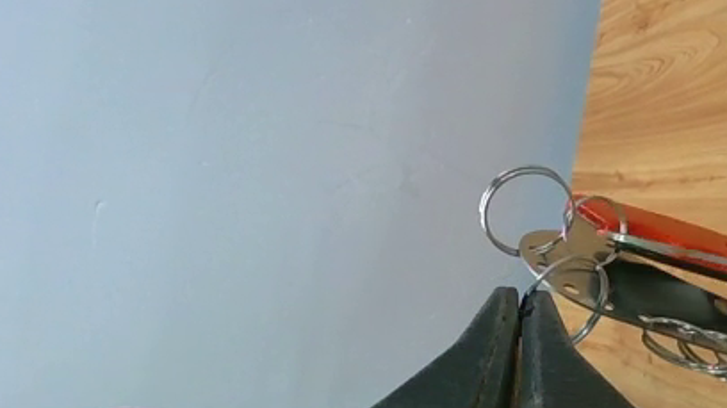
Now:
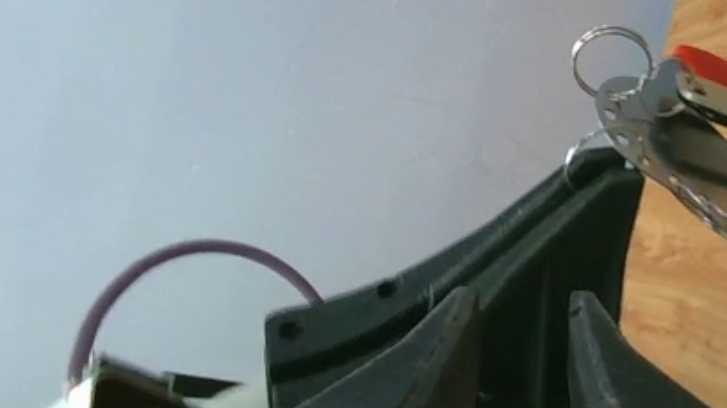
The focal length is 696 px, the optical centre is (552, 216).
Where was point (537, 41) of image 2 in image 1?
[461, 58]
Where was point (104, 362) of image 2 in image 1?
moved
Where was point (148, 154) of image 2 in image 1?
[46, 195]
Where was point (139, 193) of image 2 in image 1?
[37, 238]
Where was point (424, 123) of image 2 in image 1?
[349, 148]
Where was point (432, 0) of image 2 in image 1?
[349, 20]
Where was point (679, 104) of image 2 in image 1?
moved
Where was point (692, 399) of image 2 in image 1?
on the gripper
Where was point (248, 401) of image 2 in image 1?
out of view
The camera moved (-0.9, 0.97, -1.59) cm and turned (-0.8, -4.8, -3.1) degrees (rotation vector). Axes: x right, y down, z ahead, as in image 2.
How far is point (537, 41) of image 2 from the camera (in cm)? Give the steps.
Match in image 1: (461, 58)
Lens distortion: small
With the camera's turn undone = (461, 58) rotated by (0.8, 4.8, 3.1) degrees = (528, 46)
Shift in x = 528 - 537 = -9 px, too small to triangulate
Estimated depth ≈ 84.8 cm
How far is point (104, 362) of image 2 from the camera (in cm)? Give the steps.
Match in image 1: it moved, so can't triangulate
Estimated depth ≈ 19.8 cm
